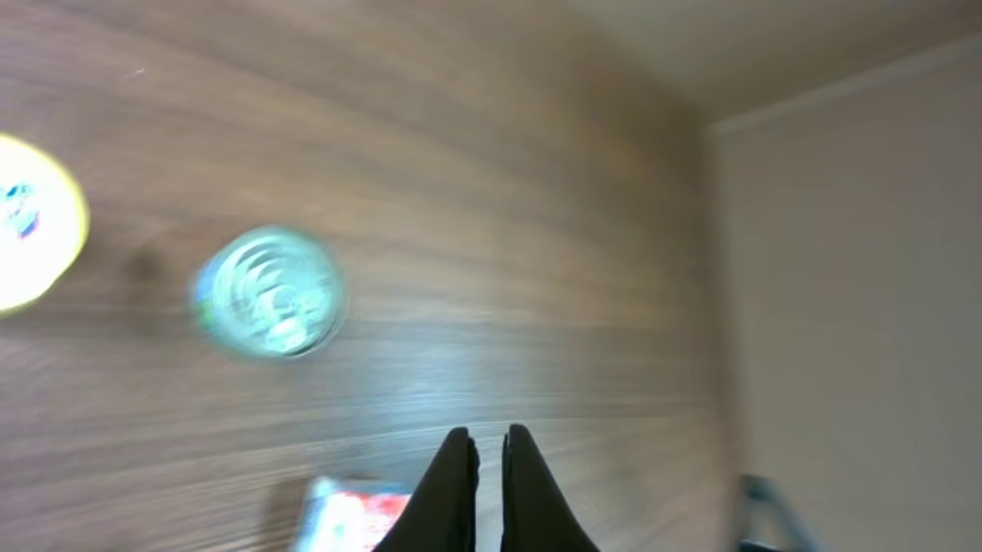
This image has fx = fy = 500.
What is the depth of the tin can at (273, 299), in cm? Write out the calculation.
Actual span ≈ 7.3 cm
Endpoints: (229, 243), (313, 349)
Span in pixels = √((313 − 229)² + (349 − 243)²) = 135 px
Distance from the camera = focal length × actual span / span in pixels = 500 × 7.3 / 135 = 27.0 cm
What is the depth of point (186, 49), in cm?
29.0
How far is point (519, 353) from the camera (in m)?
0.45
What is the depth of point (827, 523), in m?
0.76
